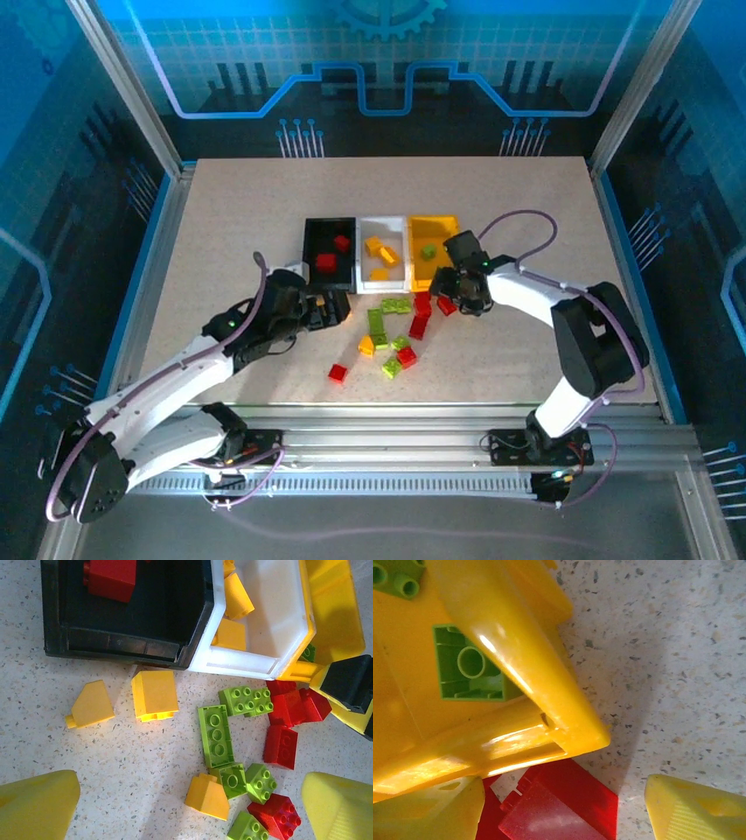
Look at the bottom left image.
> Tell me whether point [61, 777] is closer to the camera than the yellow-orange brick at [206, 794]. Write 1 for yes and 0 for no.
1
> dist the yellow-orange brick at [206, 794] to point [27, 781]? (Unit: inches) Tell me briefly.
About 6.2 in.
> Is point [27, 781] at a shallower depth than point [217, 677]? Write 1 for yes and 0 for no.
1
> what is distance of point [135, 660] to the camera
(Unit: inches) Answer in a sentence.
Point [135, 660] sits about 7.7 in away.
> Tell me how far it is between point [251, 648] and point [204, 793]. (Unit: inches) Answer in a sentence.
It comes to 7.6 in.
